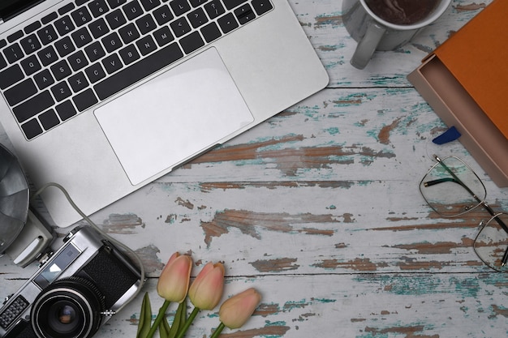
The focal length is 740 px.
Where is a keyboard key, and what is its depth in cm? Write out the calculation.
Pixel: (138, 70)
Edges: (97, 93), (179, 49)
Apparent size = sqrt((179 - 97)**2 + (93 - 49)**2) = 93 px
Actual size ~ 9.0 cm
Depth = focal length * actual size / apparent size = 740 * 9.0 / 93 = 71.6 cm
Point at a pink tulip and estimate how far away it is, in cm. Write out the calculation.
Pixel: (175, 278)
Edges: (168, 301), (182, 254)
Apparent size = sqrt((182 - 168)**2 + (301 - 254)**2) = 49 px
Actual size ~ 4.6 cm
Depth = focal length * actual size / apparent size = 740 * 4.6 / 49 = 69.5 cm
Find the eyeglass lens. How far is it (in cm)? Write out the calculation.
Pixel: (452, 188)
Edges: (422, 180), (484, 196)
Apparent size = sqrt((484 - 422)**2 + (196 - 180)**2) = 64 px
Actual size ~ 6.6 cm
Depth = focal length * actual size / apparent size = 740 * 6.6 / 64 = 76.3 cm
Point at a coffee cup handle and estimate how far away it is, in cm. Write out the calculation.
Pixel: (368, 44)
Edges: (355, 67), (379, 23)
Apparent size = sqrt((379 - 355)**2 + (67 - 23)**2) = 50 px
Actual size ~ 4.6 cm
Depth = focal length * actual size / apparent size = 740 * 4.6 / 50 = 68.1 cm
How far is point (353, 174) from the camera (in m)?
0.75
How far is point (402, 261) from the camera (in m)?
0.74
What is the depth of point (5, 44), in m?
0.71
